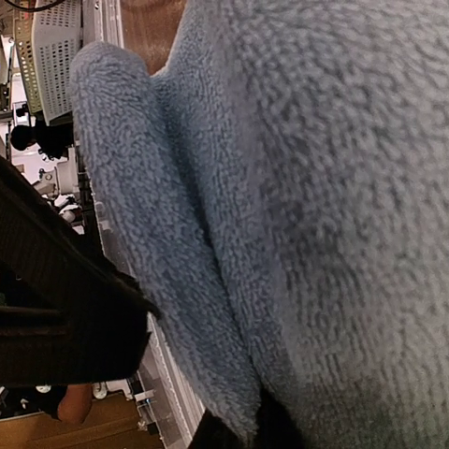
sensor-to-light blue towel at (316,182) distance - 1.8 in
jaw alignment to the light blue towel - right: 0.4 in / up: 2.9 in
